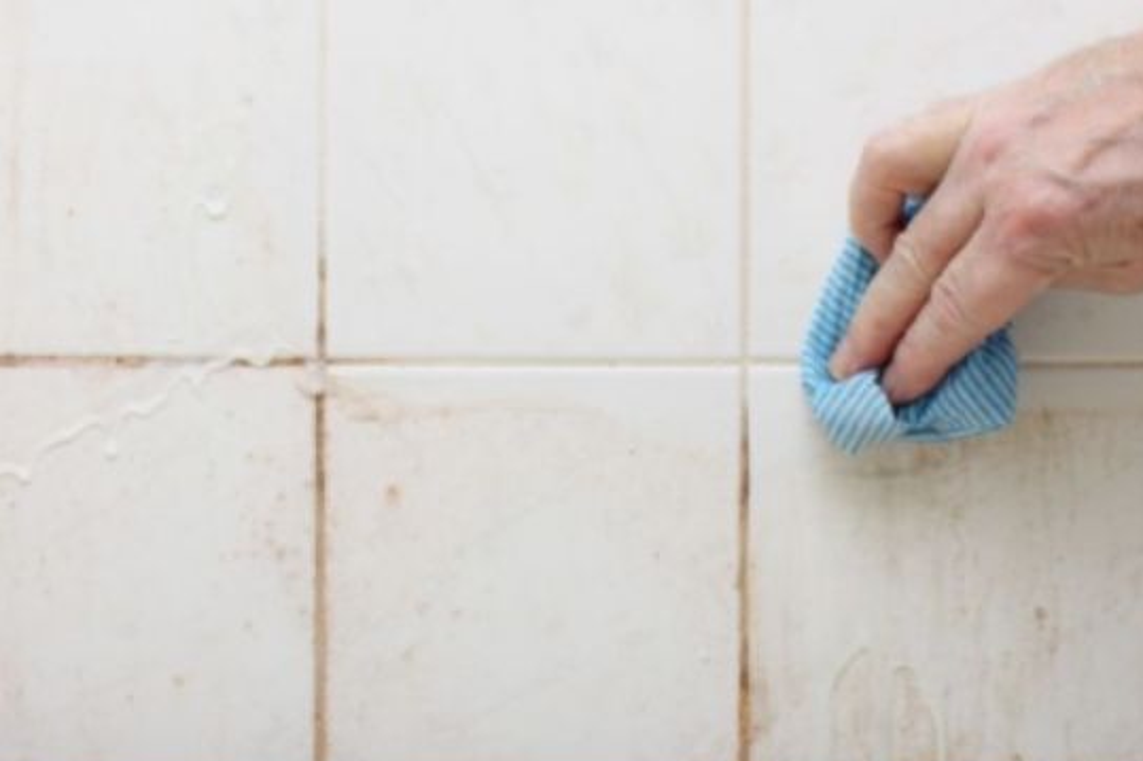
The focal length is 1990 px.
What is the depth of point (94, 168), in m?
0.731
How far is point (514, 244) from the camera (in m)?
0.731
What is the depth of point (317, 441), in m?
0.732
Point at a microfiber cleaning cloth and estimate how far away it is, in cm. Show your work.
Pixel: (864, 393)
Edge pixels: (809, 333), (1006, 425)
Span in the image = sqrt((1006 - 809)**2 + (425 - 333)**2) = 217 px
Real span ~ 7.7 cm
Distance from the camera = focal length * real span / span in the image = 1990 * 7.7 / 217 = 70.6 cm
